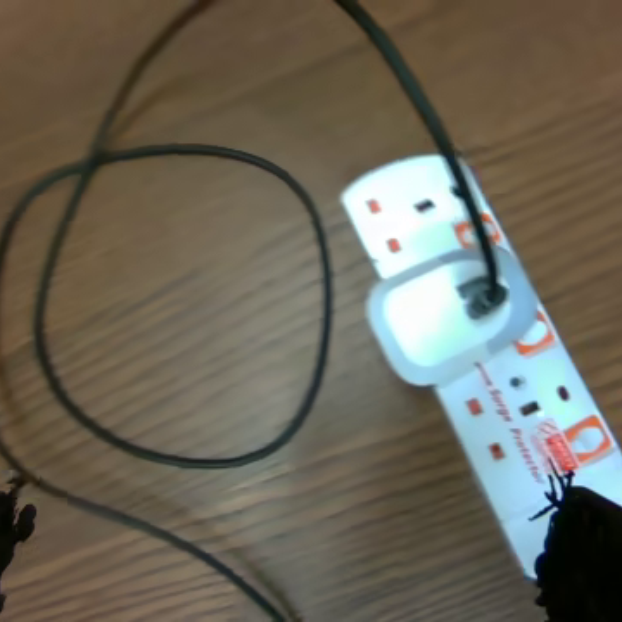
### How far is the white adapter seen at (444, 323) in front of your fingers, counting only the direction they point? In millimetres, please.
142mm

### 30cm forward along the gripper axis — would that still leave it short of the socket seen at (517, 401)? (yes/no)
no

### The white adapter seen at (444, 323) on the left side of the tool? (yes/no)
no

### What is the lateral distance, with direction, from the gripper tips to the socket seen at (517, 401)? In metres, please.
0.108m right

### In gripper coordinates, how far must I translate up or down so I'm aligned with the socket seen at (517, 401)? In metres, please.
0.077m down

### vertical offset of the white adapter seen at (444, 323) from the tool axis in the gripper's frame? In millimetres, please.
33mm down

